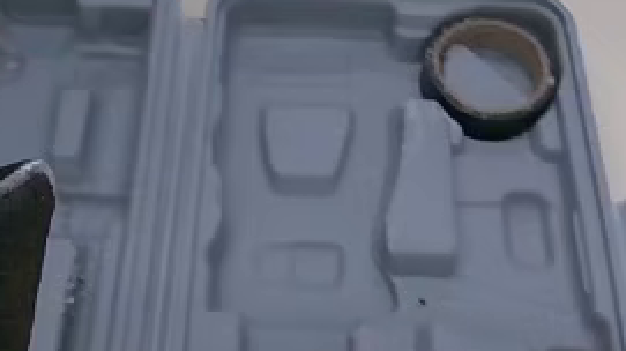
**With the gripper camera view in mind, would the tape roll be wider than 4 in? Format: JSON**
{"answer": false}

**Relative to where the tool case at pixel (x=241, y=299) is in the frame, is the tape roll up or down? Format: JSON**
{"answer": "up"}

**Relative to the tool case at pixel (x=241, y=299), which way is the tape roll in the photo: right or left? Format: JSON**
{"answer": "right"}

